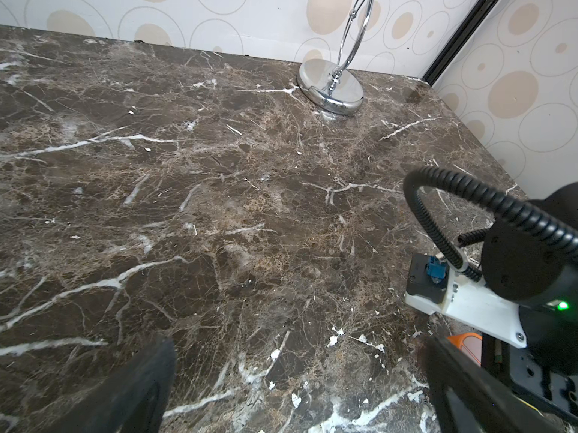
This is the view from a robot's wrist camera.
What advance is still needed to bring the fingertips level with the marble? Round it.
8 inches
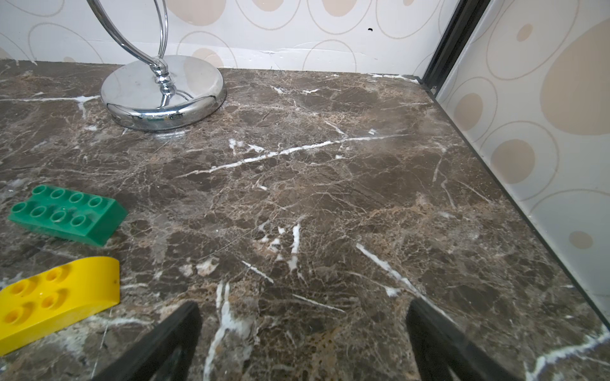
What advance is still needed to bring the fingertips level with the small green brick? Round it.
3 inches
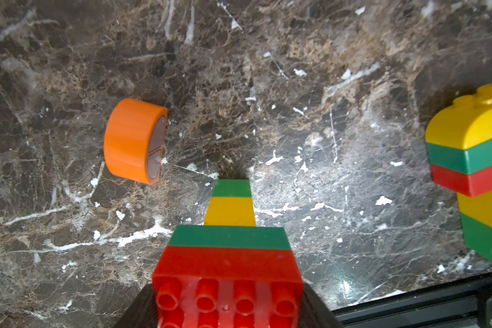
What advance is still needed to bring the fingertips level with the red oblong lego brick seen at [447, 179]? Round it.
3 inches
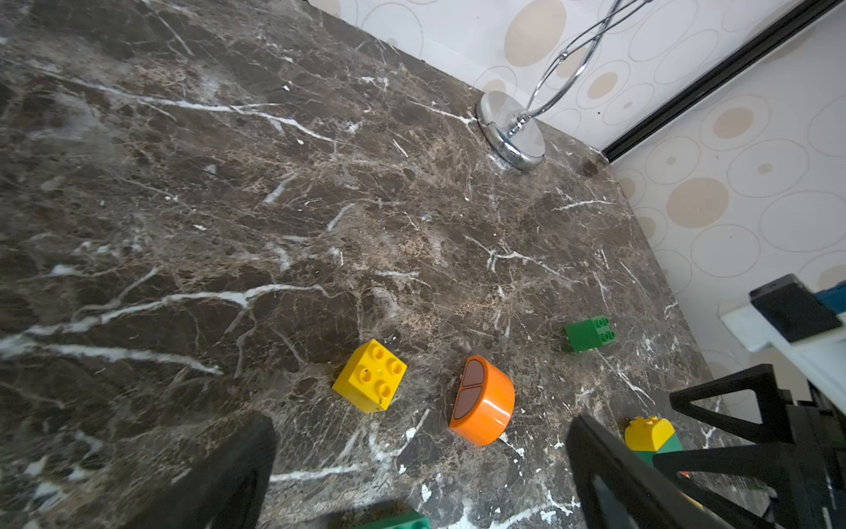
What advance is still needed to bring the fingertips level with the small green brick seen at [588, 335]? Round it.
9 inches
